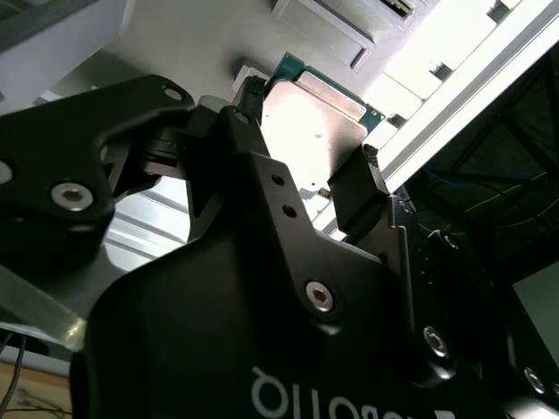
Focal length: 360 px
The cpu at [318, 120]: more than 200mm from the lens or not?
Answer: no
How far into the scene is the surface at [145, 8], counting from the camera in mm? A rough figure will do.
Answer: 194
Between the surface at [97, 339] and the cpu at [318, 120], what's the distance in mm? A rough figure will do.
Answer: 114
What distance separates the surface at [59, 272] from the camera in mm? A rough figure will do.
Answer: 63
